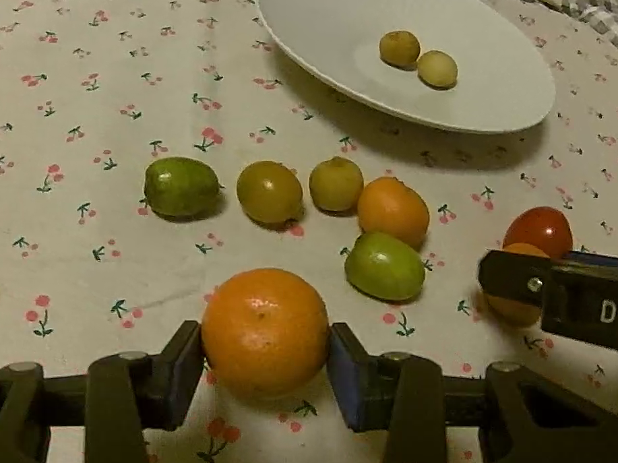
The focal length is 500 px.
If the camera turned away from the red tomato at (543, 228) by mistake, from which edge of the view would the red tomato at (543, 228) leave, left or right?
right
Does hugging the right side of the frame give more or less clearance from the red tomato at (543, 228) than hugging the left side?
less
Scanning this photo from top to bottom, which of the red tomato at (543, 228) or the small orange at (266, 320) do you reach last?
the small orange
